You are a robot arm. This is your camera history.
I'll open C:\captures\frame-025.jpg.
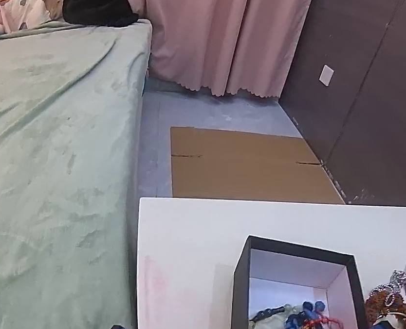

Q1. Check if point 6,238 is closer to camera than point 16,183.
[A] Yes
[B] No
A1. [A] Yes

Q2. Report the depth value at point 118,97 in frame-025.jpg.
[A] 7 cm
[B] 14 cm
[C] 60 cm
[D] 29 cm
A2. [C] 60 cm

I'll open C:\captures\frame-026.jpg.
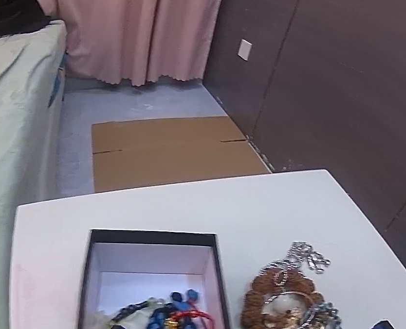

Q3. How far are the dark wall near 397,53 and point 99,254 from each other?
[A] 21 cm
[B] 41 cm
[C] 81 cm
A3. [C] 81 cm

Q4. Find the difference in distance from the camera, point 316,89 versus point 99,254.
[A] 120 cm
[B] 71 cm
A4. [B] 71 cm

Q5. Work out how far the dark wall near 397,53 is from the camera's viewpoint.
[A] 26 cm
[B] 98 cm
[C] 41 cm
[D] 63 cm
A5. [D] 63 cm

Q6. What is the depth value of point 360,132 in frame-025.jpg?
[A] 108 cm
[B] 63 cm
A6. [A] 108 cm

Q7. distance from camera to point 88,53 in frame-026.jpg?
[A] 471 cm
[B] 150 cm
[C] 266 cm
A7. [B] 150 cm

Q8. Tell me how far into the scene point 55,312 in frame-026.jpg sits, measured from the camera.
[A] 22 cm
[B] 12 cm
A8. [A] 22 cm

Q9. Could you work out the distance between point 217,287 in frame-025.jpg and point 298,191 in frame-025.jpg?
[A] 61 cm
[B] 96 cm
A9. [B] 96 cm

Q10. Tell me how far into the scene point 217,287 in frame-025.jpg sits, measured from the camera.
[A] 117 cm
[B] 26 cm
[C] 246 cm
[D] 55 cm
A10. [B] 26 cm

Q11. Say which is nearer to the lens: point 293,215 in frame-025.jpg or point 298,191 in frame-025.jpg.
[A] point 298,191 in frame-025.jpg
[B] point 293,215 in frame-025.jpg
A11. [B] point 293,215 in frame-025.jpg

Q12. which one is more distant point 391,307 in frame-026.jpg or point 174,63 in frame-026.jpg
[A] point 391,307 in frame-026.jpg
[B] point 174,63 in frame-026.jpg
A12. [B] point 174,63 in frame-026.jpg

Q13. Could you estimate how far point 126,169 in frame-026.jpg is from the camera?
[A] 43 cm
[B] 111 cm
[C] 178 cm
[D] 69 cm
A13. [B] 111 cm

